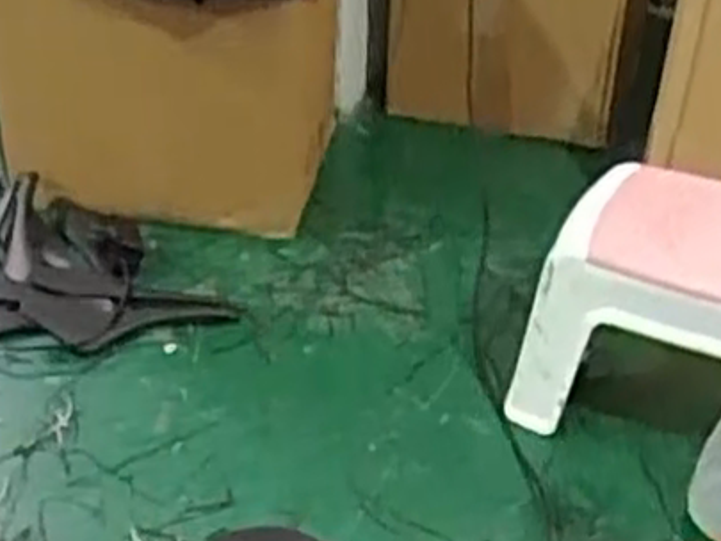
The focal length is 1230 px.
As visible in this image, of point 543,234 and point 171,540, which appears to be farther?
point 543,234

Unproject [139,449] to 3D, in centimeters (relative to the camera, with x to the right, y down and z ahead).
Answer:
(-21.2, 17.1, 115.9)

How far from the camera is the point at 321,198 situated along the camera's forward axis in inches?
61.01

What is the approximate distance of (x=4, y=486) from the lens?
111.3 cm

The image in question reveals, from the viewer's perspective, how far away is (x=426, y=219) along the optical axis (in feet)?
5.001

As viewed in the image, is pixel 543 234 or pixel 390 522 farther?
pixel 543 234

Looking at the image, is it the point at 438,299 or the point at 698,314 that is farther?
the point at 438,299

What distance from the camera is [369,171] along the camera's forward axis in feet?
5.264

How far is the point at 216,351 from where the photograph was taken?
129.9cm

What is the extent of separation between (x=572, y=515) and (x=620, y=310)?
0.624 feet

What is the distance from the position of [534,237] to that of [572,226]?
1.008ft

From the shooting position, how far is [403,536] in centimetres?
108.9

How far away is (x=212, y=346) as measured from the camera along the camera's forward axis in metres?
1.302

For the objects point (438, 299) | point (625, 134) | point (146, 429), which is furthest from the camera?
point (625, 134)

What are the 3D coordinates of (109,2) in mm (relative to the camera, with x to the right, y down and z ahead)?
(-253, -268, 1253)

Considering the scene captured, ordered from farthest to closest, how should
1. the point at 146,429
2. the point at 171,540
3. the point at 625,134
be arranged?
the point at 625,134
the point at 146,429
the point at 171,540

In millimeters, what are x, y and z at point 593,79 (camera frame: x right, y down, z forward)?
(308, -251, 1668)

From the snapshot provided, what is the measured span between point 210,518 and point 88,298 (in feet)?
1.122

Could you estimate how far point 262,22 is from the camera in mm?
1351

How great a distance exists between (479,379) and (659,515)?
0.855ft

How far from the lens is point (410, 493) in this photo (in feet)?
3.699

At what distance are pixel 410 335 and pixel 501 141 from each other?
43.3cm

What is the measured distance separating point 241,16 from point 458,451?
510 mm
